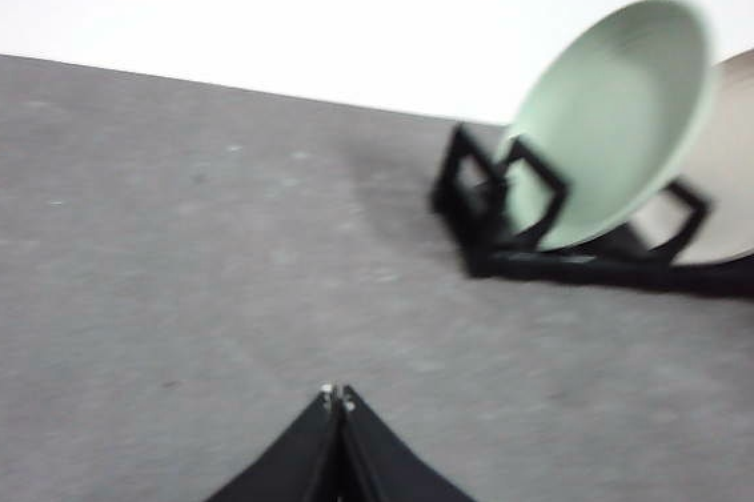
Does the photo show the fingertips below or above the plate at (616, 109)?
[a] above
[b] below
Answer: b
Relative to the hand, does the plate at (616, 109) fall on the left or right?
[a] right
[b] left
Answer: a
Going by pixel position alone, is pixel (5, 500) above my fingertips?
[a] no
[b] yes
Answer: a
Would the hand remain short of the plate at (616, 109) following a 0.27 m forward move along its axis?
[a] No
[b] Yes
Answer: b
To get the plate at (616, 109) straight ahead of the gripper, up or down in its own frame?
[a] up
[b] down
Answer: a
